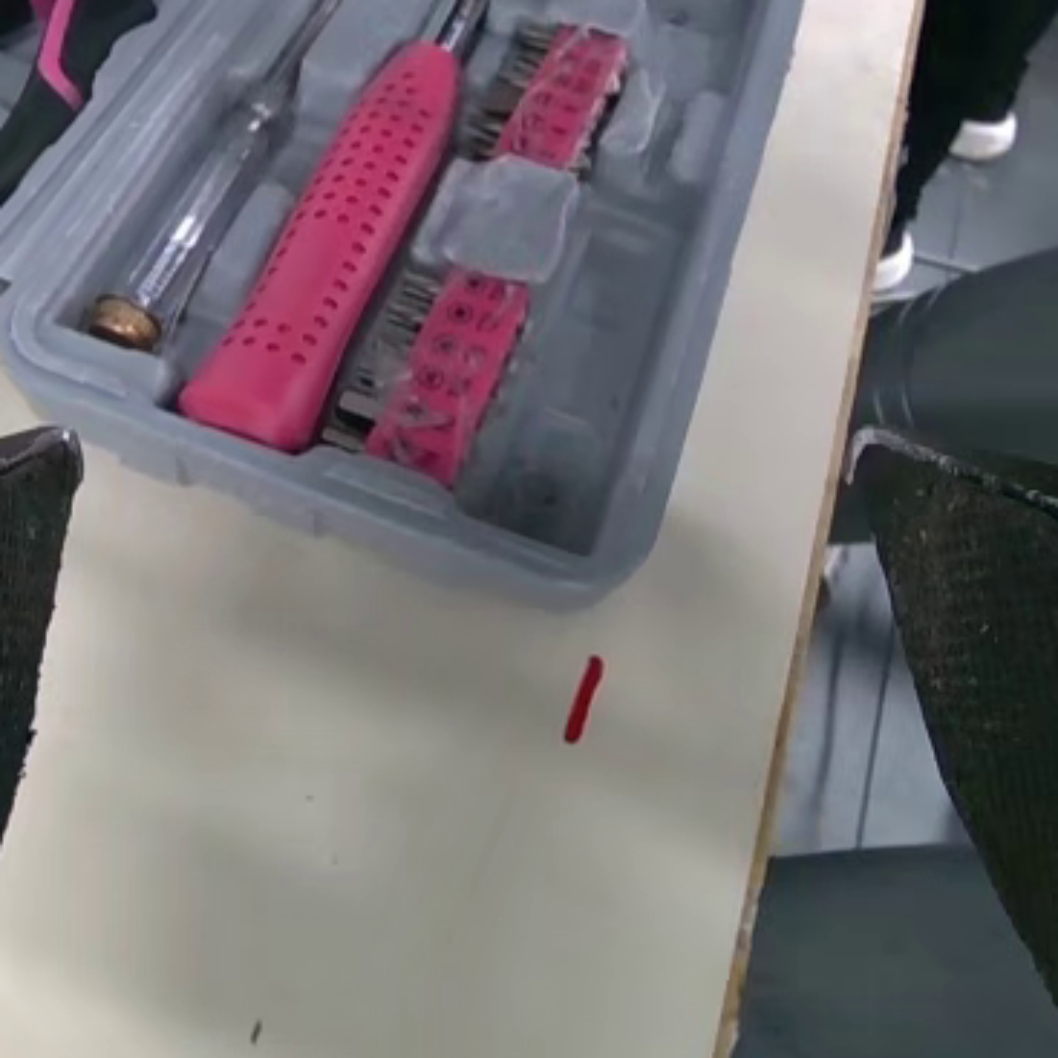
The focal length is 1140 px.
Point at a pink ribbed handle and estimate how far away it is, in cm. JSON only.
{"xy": [260, 387], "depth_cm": 19.5}
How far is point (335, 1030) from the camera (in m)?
0.16
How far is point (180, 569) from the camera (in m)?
0.20
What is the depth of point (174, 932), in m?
0.17
